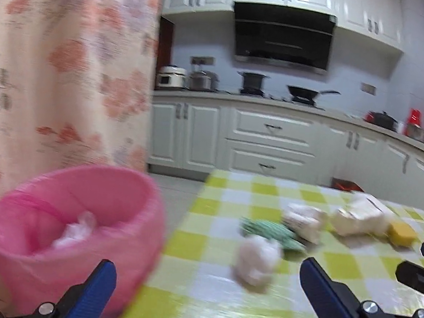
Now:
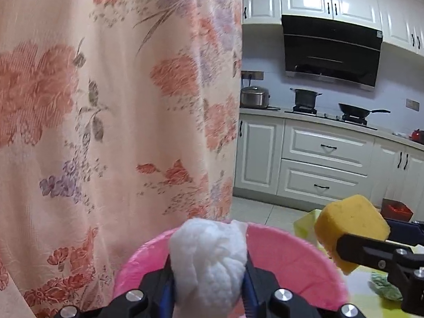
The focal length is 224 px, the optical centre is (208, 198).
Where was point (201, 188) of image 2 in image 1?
[90, 147]
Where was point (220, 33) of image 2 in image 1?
[126, 18]
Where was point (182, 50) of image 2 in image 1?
[72, 37]
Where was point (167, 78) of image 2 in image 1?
[60, 60]
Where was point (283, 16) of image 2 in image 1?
[235, 3]
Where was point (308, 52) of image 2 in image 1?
[258, 37]
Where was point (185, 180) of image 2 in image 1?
[75, 139]
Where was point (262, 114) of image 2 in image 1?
[206, 96]
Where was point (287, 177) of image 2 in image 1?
[232, 157]
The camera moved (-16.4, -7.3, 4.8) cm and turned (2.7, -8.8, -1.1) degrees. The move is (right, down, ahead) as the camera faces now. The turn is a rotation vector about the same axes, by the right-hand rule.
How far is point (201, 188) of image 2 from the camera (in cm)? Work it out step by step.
Same point in image 1: (90, 147)
Lens distortion: too large to triangulate
Depth ≈ 40.0 cm
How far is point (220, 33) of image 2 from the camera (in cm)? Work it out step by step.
Same point in image 1: (126, 18)
Lens distortion: too large to triangulate
Depth ≈ 41.2 cm
